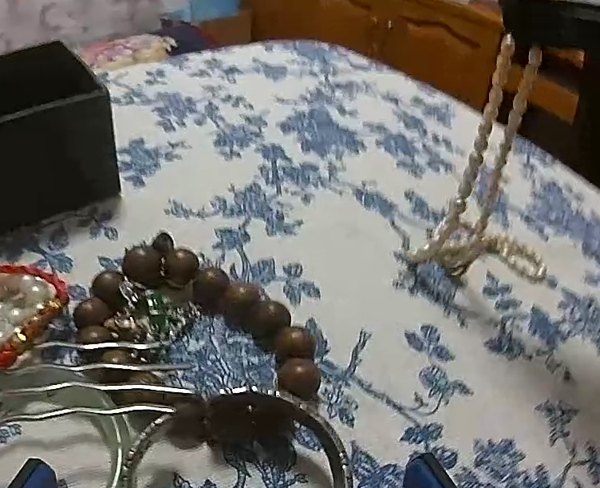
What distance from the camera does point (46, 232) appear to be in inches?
8.21

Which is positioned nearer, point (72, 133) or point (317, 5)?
point (72, 133)

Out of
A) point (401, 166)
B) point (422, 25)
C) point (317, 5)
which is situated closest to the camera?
point (401, 166)

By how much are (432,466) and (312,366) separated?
0.057 metres

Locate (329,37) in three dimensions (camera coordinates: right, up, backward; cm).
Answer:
(11.9, 72.9, -162.2)

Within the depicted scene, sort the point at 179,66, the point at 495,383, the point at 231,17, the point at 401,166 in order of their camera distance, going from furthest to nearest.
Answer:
the point at 231,17, the point at 179,66, the point at 401,166, the point at 495,383

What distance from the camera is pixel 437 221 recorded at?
0.816 feet

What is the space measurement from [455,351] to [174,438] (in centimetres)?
11.0

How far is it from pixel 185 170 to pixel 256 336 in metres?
0.121

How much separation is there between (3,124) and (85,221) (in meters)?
0.062

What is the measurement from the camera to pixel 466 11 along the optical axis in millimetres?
1220

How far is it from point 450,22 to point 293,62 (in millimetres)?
1069

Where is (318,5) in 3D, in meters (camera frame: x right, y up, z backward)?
(0.090, 0.850, -1.601)

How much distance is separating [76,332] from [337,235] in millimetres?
122

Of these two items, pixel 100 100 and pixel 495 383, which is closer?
pixel 495 383

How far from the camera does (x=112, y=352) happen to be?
0.151 m

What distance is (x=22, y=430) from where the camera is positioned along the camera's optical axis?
0.130 metres

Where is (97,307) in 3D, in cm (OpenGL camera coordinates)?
(-7.0, -2.1, -16.1)

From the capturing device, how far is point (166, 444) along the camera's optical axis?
0.444 ft

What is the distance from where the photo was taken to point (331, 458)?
0.134 m

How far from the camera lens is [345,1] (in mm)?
1517

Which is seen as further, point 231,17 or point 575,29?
point 231,17

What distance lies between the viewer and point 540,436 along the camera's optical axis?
0.505 ft
